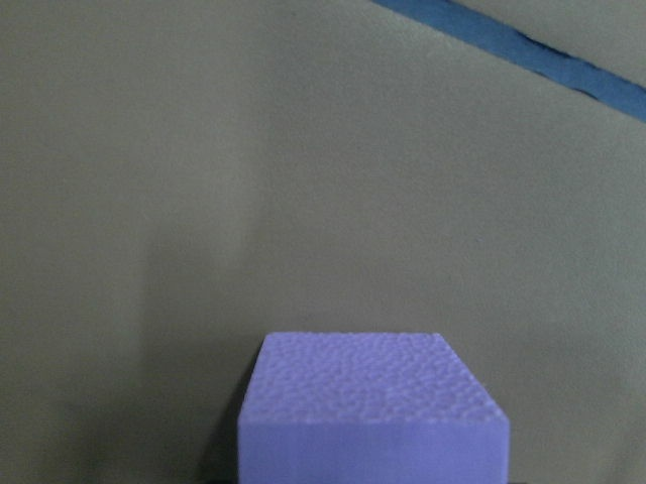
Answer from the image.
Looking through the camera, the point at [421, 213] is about 0.157m away.
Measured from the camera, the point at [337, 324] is 0.161m away.
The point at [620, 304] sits 0.162m from the camera.
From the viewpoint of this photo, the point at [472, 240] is 0.158m away.
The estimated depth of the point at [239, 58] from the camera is 0.149m.
